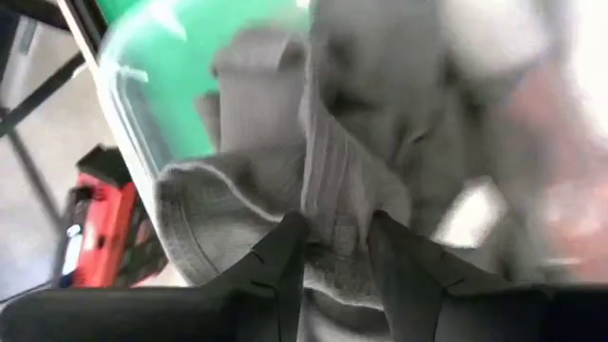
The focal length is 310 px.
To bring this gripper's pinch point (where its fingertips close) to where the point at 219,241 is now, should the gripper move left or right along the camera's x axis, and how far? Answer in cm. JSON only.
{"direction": "left", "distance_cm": 4.9}

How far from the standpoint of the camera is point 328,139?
0.11 m

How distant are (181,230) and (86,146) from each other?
62.28 inches

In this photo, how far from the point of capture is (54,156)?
1445mm

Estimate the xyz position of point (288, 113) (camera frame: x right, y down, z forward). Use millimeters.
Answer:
(-8, -27, 141)

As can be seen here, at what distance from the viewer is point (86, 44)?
32.3 centimetres

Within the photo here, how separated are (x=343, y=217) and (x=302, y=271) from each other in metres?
0.03

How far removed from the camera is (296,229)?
0.291 ft

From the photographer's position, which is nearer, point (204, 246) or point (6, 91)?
point (204, 246)

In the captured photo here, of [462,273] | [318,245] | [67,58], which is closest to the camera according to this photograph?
[462,273]

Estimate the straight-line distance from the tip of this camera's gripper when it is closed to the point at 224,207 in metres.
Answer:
0.05

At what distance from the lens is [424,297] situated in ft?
0.21

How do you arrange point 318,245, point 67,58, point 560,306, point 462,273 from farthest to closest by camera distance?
1. point 67,58
2. point 318,245
3. point 462,273
4. point 560,306

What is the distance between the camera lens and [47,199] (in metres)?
1.48

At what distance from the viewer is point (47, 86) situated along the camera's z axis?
4.674 ft

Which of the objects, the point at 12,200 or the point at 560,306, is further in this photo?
the point at 12,200

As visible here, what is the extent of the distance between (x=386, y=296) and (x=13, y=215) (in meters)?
2.11

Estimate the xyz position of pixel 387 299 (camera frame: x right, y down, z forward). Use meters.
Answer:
(0.023, 0.036, 0.087)

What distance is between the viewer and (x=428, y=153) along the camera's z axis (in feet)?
0.54

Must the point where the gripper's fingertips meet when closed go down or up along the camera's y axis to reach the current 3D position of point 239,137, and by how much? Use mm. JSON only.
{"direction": "up", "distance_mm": 37}

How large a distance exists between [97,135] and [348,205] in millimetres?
1600

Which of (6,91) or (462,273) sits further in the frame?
(6,91)

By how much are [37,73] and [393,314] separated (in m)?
1.94

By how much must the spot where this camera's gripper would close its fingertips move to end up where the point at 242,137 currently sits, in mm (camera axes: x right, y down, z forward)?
(-41, -36, 37)

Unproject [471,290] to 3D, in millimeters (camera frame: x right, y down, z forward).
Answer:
(30, 21, 56)

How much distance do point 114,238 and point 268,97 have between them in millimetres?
1034

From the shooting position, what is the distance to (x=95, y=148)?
0.95m
